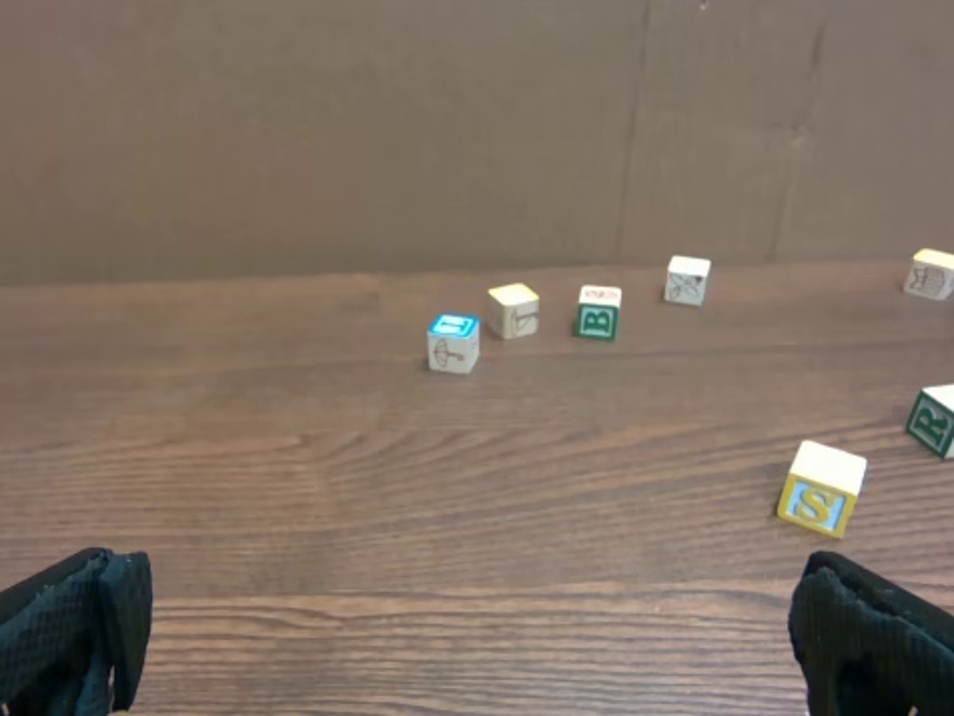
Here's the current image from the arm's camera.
If a depth image from this camera shows near things brighter, would the yellow cube near (828, 472) appear brighter than the pale cube near (934, 267)?
Options: no | yes
=> yes
Moving at the same steady speed straight from the camera, which could the gripper reach first, the pale cube near (934, 267) or the yellow cube near (828, 472)?
Options: the yellow cube | the pale cube
=> the yellow cube
To get the pale cube near (934, 267) more centred, should the arm rotate the camera a bit right?
Options: no | yes
=> yes
If this picture were projected onto a screen, which side would the pale cube near (934, 267) be on for the audience in front: left or right?
Options: left | right
=> right
